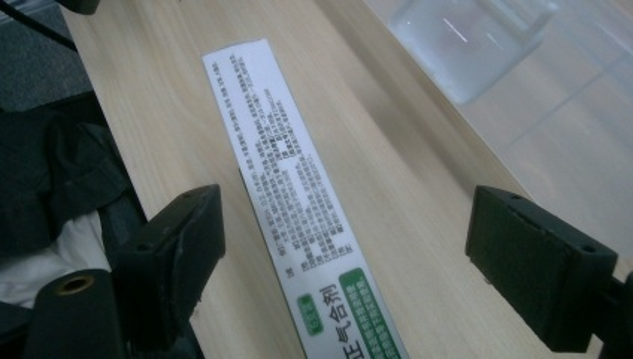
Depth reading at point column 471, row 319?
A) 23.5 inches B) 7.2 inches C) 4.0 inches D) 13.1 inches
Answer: B
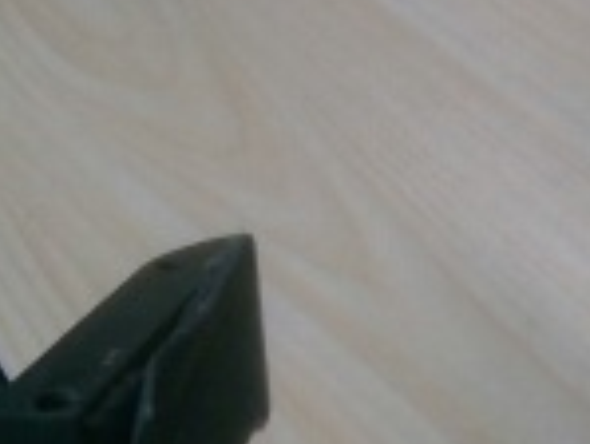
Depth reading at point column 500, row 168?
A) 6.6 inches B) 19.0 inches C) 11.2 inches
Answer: A
